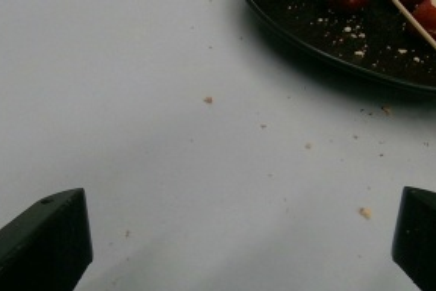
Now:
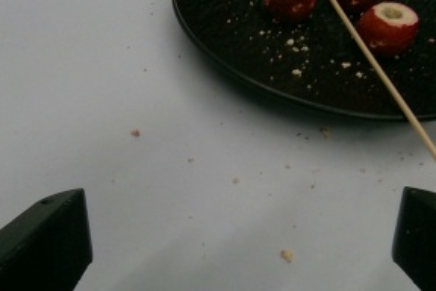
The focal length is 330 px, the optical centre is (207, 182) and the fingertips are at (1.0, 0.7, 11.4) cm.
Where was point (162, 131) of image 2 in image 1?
[233, 100]
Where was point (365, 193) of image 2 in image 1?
[431, 163]
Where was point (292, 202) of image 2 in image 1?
[364, 167]
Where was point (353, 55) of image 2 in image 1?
[407, 43]
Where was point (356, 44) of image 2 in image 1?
[415, 29]
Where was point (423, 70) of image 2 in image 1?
out of view
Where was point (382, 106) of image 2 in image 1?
out of view
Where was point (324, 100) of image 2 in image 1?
[393, 75]
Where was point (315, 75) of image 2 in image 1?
[376, 57]
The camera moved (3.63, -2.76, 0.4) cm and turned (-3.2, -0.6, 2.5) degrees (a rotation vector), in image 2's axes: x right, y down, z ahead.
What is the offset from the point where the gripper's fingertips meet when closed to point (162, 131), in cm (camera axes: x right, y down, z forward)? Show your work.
Match in image 1: (233, 100)
Lens distortion: small
Corrected for the turn = (233, 100) rotated by (3.2, 0.6, -2.5) degrees = (233, 79)
Shift in x = 233 - 162 = 71 px
Pixels from centre = 233 - 207 = 26 px
Depth = (focal length * move right - pixels from centre * move ahead) / shift = (330 * 3.63 - 26 * 0.4) / 71 = (1197.9 - 10.4) / 71 = 1187.5 / 71 = 16.7 cm
Right of the camera = (x - centre x) * depth / focal length = (162 - 207) * 16.7 / 330 = -2.3 cm
Down from the camera = (y - centre y) * depth / focal length = (131 - 182) * 16.7 / 330 = -2.6 cm
From the fingertips = (right, down, depth) - fingertips = (-2.3, -2.6, 16.7) - (1.0, 0.7, 11.4) = (-3.3, -3.3, 5.3) cm
Would closing now pinch that exact spot? no
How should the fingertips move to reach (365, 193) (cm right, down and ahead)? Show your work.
Match in image 1: (431, 163)
Lens distortion: small
Corrected for the turn = (431, 163) rotated by (3.2, 0.6, -2.5) degrees = (436, 134)
Shift in x = 436 - 365 = 71 px
Pixels from centre = 436 - 207 = 229 px
Depth = (focal length * move right - pixels from centre * move ahead) / shift = (330 * 3.63 - 229 * 0.4) / 71 = (1197.9 - 91.6) / 71 = 1106.3 / 71 = 15.6 cm
Right of the camera = (x - centre x) * depth / focal length = (365 - 207) * 15.6 / 330 = 7.5 cm
Down from the camera = (y - centre y) * depth / focal length = (193 - 182) * 15.6 / 330 = 0.5 cm
From the fingertips = (right, down, depth) - fingertips = (7.5, 0.5, 15.6) - (1.0, 0.7, 11.4) = (6.5, -0.2, 4.2) cm
Would closing now pinch that exact spot? no
